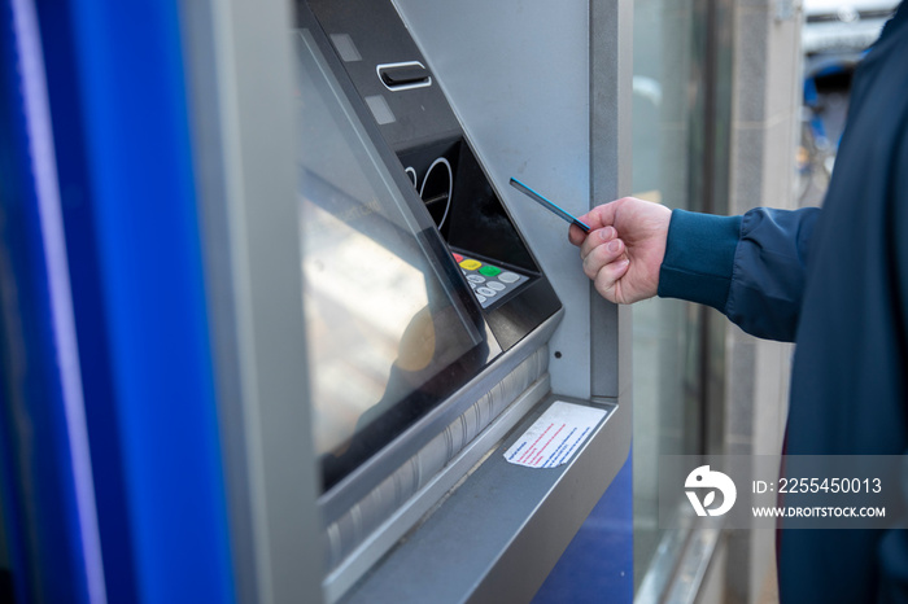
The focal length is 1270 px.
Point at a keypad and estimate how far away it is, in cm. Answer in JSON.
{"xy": [488, 279], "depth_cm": 106.7}
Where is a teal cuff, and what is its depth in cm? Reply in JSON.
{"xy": [699, 258], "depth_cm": 112.6}
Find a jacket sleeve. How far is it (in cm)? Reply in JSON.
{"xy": [742, 266], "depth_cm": 110.2}
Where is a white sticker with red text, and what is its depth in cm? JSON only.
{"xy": [554, 436], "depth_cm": 103.6}
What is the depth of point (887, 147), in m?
0.868
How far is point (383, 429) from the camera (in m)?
0.857
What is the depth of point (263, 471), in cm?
68.9
